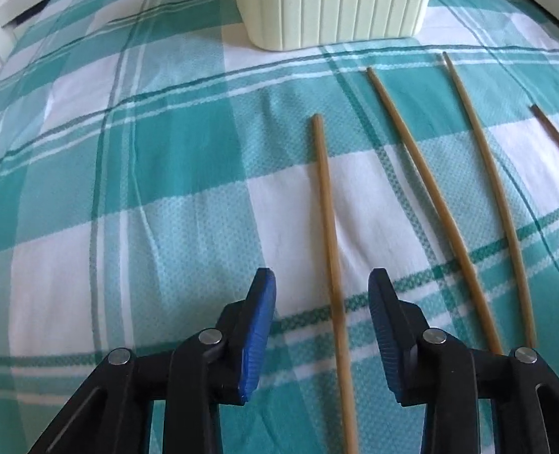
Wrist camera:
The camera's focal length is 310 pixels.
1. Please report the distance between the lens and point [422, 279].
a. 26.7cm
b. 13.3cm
b
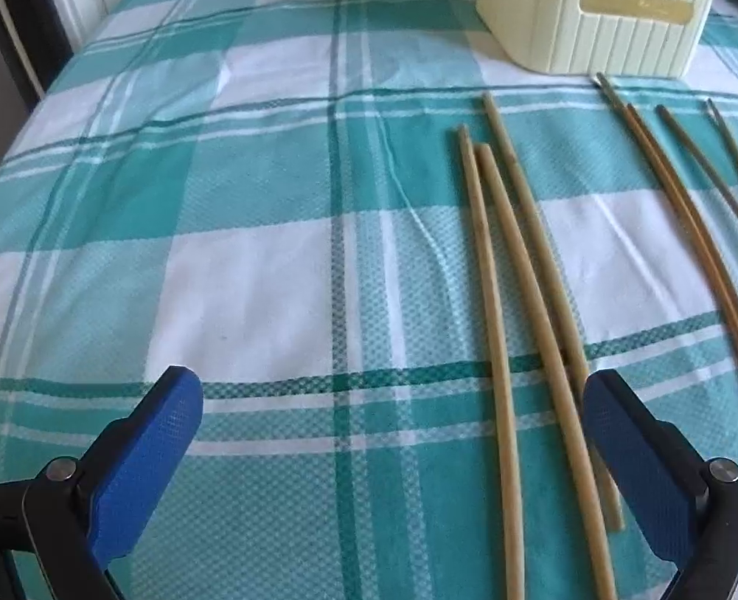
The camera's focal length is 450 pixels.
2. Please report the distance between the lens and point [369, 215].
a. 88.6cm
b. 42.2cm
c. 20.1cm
c
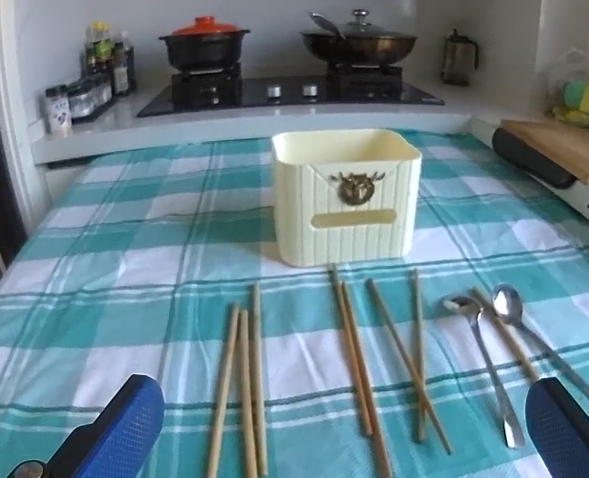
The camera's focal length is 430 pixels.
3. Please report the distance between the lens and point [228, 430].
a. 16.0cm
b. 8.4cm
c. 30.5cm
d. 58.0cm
c
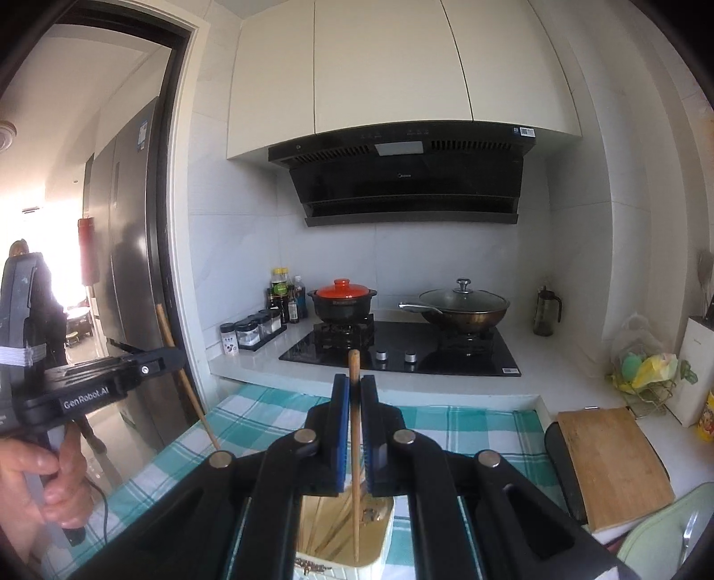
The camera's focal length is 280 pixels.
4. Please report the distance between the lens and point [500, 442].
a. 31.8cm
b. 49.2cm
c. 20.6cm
b
